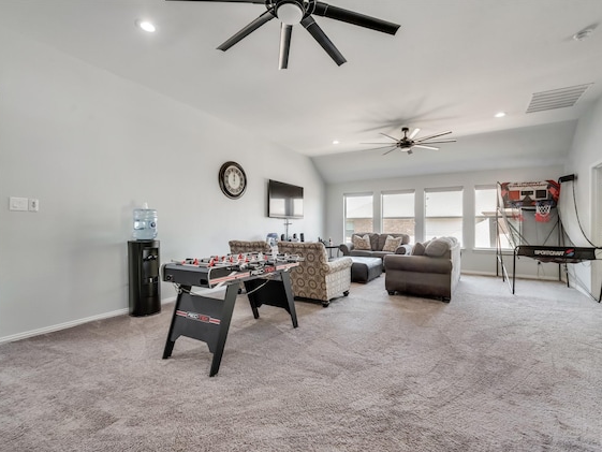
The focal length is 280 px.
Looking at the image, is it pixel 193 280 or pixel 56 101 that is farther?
pixel 56 101

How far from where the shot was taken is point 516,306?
374 centimetres

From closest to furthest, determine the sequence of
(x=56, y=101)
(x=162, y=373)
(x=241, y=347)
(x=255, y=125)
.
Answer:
(x=162, y=373)
(x=241, y=347)
(x=56, y=101)
(x=255, y=125)

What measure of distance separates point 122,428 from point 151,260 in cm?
223

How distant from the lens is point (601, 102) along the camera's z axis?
3.79m

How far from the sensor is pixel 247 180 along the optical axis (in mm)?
5450

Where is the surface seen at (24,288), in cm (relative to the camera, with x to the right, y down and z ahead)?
(-268, 60, 286)

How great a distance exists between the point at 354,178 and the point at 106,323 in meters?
6.47

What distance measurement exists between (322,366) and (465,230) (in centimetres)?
583

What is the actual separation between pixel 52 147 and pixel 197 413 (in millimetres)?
3074

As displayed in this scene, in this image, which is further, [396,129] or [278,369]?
[396,129]

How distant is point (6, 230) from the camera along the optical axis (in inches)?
109

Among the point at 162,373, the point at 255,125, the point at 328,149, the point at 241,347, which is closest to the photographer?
the point at 162,373

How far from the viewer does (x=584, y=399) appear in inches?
66.7

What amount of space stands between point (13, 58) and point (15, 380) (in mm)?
2876

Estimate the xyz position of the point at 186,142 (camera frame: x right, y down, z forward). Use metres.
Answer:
(-1.73, -1.27, 4.36)

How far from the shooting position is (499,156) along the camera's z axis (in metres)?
5.91

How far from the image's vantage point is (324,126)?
5.11 m

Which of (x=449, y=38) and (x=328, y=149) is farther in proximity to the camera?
(x=328, y=149)

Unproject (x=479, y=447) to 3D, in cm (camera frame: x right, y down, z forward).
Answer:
(89, 110, 136)

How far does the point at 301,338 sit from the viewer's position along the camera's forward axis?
2764mm

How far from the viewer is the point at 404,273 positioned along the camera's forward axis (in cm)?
427

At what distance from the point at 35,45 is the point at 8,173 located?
132 centimetres
